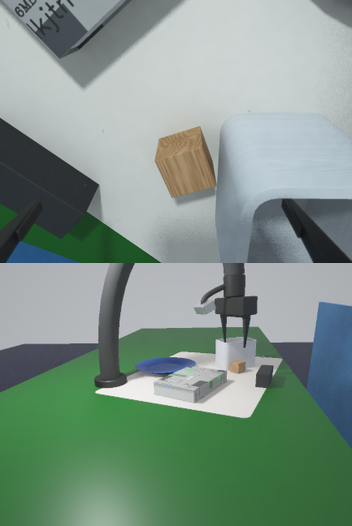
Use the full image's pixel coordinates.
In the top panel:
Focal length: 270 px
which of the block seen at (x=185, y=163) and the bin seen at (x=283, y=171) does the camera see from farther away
The block

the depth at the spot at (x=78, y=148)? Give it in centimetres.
21.0 centimetres

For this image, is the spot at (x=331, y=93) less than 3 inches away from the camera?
Nope

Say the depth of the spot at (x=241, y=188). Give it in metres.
0.129 metres

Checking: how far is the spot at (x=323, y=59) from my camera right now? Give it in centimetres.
17.5 centimetres

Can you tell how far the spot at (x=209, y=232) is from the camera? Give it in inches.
9.6 inches

